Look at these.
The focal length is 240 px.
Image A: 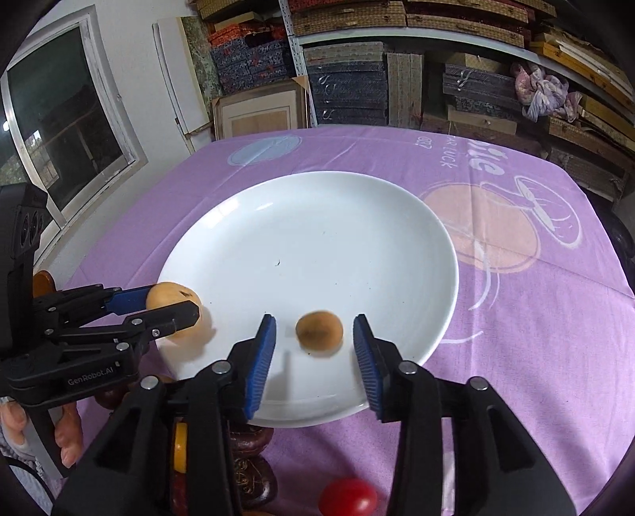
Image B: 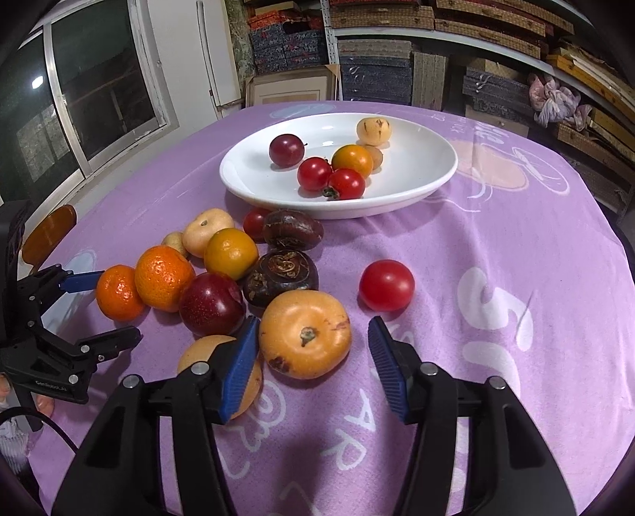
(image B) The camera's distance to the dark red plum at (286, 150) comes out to 24.2 centimeters.
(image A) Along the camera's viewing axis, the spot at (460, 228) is 22.5 centimeters out.
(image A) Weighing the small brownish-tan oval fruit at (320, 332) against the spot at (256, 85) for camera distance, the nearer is the small brownish-tan oval fruit at (320, 332).
